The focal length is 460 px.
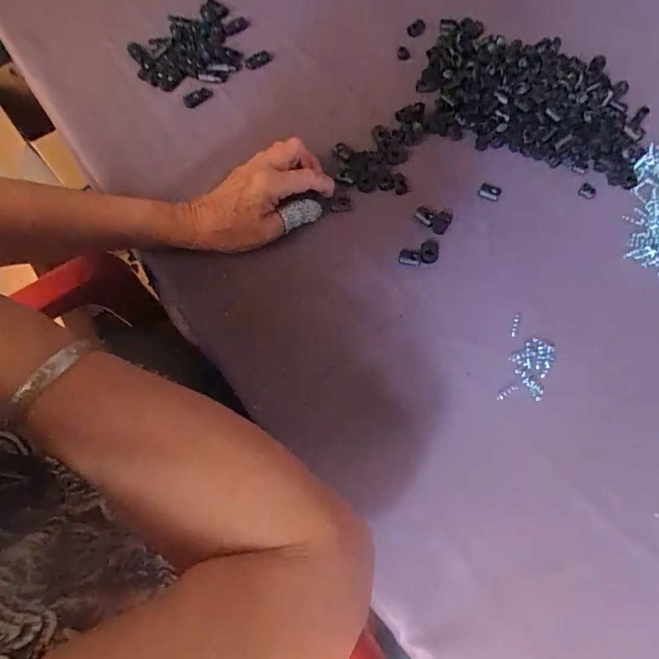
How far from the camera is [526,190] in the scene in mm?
469

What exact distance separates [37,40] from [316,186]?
400 millimetres

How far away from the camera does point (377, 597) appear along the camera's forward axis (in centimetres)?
33.0

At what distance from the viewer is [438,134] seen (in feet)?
1.624

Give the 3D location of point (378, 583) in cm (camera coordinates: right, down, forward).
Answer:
(3.6, 18.4, 33.4)

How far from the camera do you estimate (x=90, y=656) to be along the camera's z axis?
0.499 feet

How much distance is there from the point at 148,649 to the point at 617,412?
0.383 metres

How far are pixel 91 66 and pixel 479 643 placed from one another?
64.5cm

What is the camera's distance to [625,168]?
47.6 cm

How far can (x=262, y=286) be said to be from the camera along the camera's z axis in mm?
417

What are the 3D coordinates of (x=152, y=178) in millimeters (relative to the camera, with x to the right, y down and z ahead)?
(-199, -170, 517)

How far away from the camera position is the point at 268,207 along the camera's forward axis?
1.302 ft

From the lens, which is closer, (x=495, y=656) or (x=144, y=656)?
(x=144, y=656)

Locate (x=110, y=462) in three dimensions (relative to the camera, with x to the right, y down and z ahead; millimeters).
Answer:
(-100, 61, 210)

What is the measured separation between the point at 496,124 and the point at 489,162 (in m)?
0.045

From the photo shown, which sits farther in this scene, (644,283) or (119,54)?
(119,54)

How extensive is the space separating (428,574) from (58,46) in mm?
657

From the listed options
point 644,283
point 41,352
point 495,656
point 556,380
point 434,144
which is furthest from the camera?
point 434,144

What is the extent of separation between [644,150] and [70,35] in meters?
0.649

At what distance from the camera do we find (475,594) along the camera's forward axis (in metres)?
0.335

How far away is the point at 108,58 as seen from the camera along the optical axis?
0.509 meters

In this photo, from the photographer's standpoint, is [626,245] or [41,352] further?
[626,245]

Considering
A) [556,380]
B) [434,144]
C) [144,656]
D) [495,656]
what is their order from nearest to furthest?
[144,656] → [495,656] → [556,380] → [434,144]
